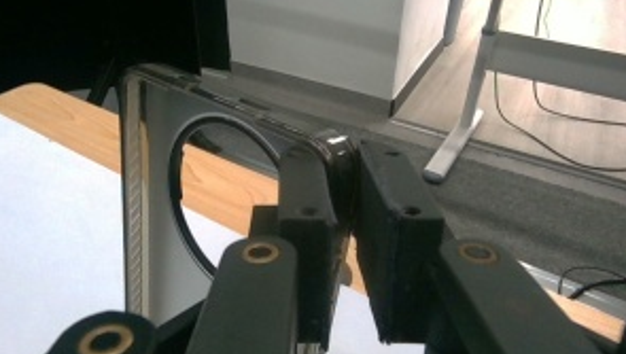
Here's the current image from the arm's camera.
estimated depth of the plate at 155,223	0.151 meters
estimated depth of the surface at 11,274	0.362 meters
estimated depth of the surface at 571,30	2.482 meters
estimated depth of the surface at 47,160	0.480 meters
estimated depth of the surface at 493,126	1.774 meters
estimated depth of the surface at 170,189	0.141 meters
